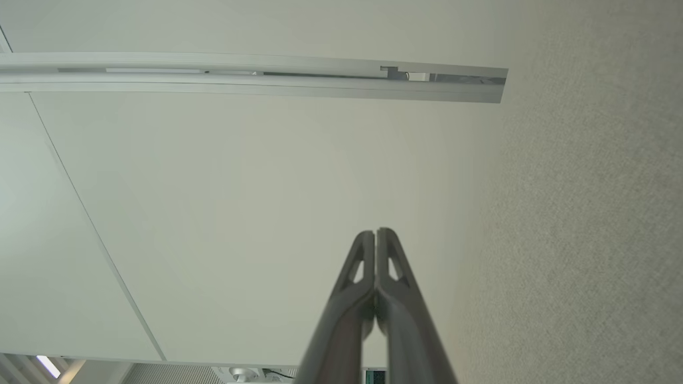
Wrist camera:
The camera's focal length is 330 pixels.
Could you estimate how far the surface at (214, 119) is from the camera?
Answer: about 26.3 inches
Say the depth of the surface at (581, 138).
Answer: about 8.0 inches
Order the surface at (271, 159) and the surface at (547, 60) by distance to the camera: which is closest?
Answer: the surface at (547, 60)
